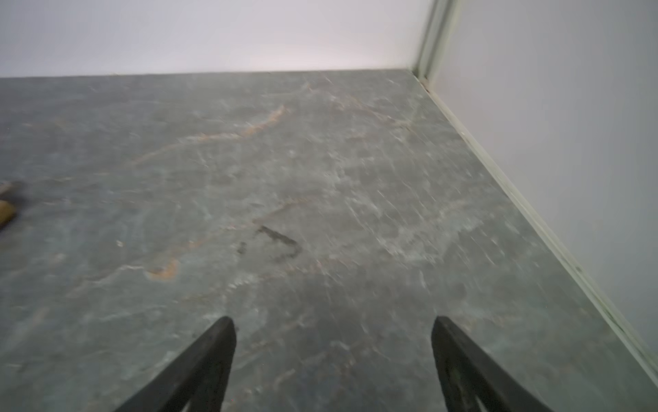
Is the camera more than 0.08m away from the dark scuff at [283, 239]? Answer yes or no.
Yes.
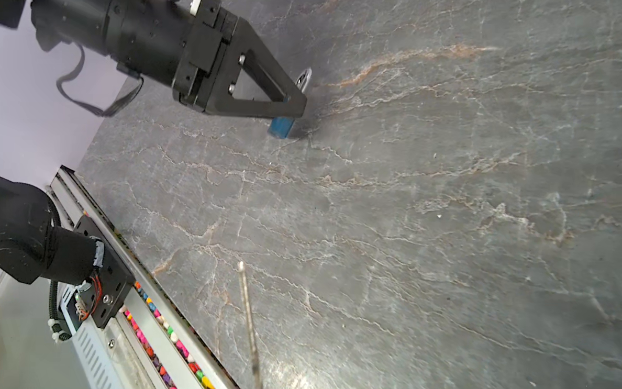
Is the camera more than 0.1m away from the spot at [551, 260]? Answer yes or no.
Yes.
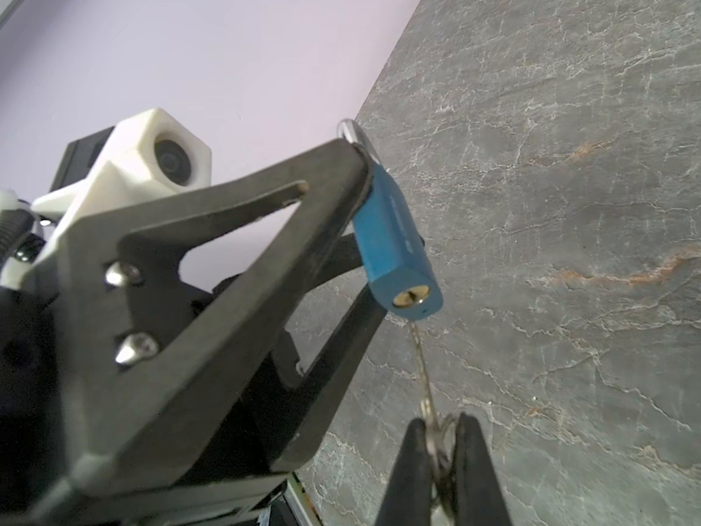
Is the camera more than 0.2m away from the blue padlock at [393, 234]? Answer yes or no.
No.
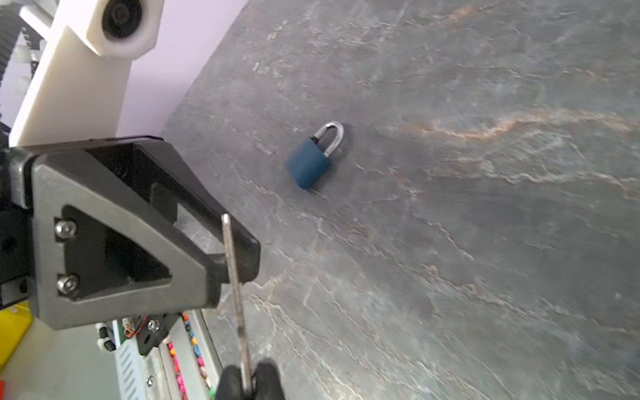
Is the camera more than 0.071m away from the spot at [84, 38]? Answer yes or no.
Yes.
